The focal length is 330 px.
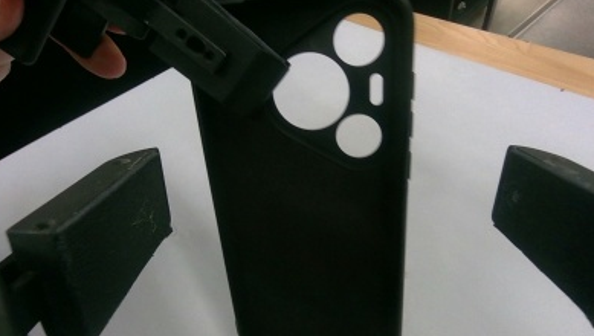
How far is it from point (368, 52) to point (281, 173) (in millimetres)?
326

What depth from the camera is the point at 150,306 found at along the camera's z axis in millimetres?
241

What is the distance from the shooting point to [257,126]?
12.6cm

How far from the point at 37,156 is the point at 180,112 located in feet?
0.567

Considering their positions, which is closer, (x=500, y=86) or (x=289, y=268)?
(x=289, y=268)

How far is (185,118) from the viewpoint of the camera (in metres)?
0.387

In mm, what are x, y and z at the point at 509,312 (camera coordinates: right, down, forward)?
(127, 86, 194)

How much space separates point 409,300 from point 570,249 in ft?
0.534

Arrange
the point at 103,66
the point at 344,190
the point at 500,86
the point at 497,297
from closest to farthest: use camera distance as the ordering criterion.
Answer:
the point at 344,190 → the point at 103,66 → the point at 497,297 → the point at 500,86

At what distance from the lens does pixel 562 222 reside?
65 millimetres

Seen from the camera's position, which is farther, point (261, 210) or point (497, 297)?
point (497, 297)

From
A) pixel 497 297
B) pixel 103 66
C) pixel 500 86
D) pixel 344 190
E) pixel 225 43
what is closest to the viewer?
pixel 225 43

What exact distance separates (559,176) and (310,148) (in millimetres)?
77

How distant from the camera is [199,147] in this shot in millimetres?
349

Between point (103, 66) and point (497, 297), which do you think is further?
point (497, 297)

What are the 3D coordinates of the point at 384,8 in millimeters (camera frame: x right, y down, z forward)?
(29, -52, 107)

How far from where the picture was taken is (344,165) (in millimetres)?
124

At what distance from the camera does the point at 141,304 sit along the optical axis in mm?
243

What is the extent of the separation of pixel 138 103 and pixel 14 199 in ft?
0.549

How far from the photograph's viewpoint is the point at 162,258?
0.265 metres

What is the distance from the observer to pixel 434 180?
265 millimetres

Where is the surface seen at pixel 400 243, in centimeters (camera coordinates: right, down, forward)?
(4.1, 3.0, 13.0)

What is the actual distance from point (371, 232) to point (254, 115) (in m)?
0.065
